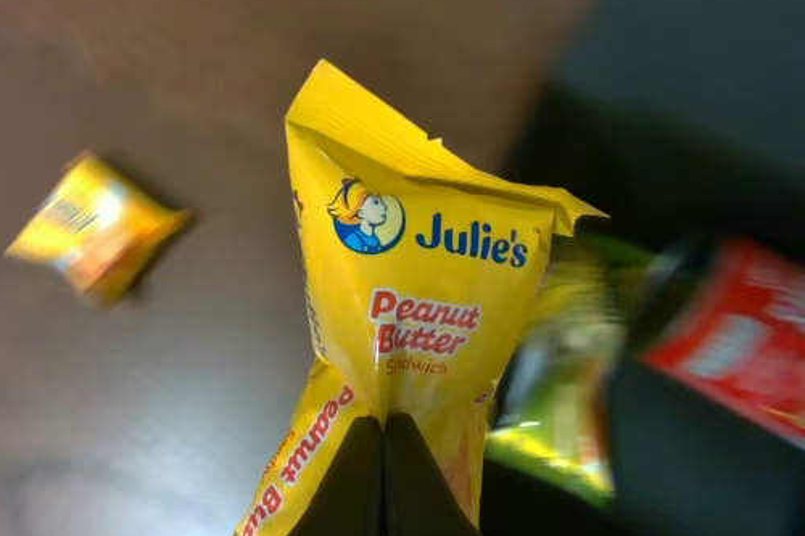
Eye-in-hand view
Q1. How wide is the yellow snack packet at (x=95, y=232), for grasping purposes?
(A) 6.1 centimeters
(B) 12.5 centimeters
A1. A

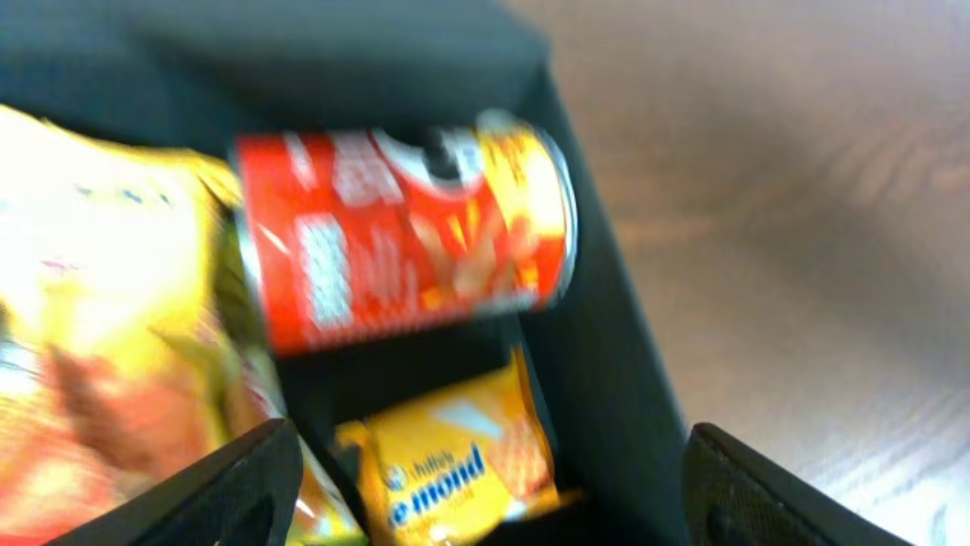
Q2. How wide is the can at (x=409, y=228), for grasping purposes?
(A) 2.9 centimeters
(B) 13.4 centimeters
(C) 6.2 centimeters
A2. C

